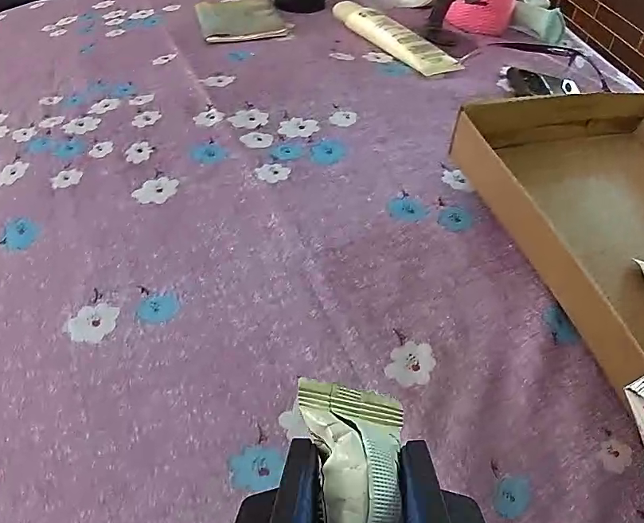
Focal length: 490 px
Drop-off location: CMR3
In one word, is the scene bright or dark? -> Bright
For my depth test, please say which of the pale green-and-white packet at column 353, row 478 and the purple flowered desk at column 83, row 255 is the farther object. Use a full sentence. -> Of the two, the pale green-and-white packet at column 353, row 478 and the purple flowered desk at column 83, row 255, the farther is the purple flowered desk.
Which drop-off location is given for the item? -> CMR3
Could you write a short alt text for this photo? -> A dark gripper holds a small wrapped packet above a flower-patterned purple cloth.
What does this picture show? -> It shows a gripper holding a small packet over a purple floral cloth, with an open cardboard box to the right and assorted items at the far end.
